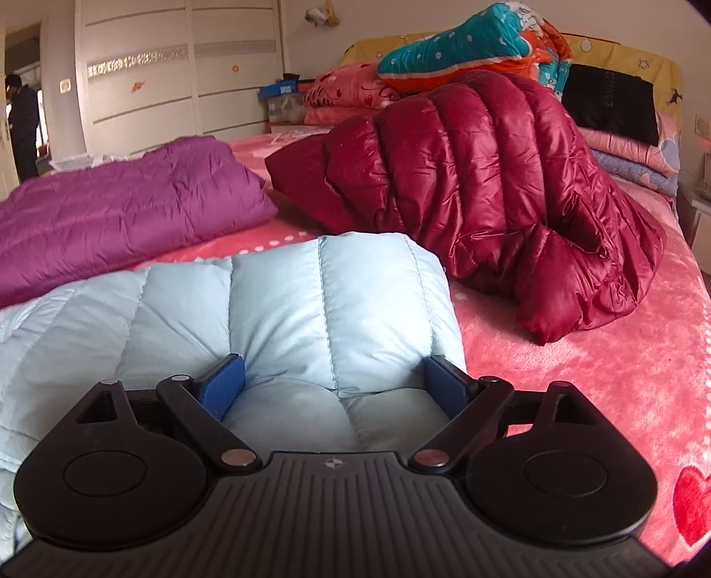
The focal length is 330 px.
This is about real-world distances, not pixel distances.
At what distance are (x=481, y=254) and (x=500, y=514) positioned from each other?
0.710 ft

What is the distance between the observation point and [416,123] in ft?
0.76

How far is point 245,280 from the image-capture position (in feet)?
0.52

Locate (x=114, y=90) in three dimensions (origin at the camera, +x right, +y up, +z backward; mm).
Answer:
(-1538, 1296, -1450)

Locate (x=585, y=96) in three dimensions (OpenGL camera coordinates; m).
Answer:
(0.816, 0.659, -0.764)

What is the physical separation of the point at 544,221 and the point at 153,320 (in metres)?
0.28

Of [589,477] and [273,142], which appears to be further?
[273,142]

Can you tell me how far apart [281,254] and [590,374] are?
20.5 cm

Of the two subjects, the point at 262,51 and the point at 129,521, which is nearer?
the point at 129,521

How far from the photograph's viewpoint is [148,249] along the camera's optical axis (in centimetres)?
27.1

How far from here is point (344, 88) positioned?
1332 mm

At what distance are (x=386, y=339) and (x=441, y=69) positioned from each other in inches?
44.25

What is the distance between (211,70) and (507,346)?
8.557 ft

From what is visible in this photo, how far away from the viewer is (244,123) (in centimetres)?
227.2

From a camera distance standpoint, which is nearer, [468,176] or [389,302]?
[389,302]

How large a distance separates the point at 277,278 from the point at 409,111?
7.22 inches

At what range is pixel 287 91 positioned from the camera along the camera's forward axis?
2070mm

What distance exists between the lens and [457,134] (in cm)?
22.0

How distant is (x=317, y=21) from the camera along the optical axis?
1746mm

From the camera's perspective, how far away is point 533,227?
206mm

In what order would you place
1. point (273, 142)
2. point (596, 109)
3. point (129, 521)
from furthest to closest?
point (273, 142), point (596, 109), point (129, 521)

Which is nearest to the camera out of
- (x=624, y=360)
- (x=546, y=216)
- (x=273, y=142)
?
(x=624, y=360)

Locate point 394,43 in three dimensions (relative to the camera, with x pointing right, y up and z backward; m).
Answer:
(0.268, 1.424, -1.523)
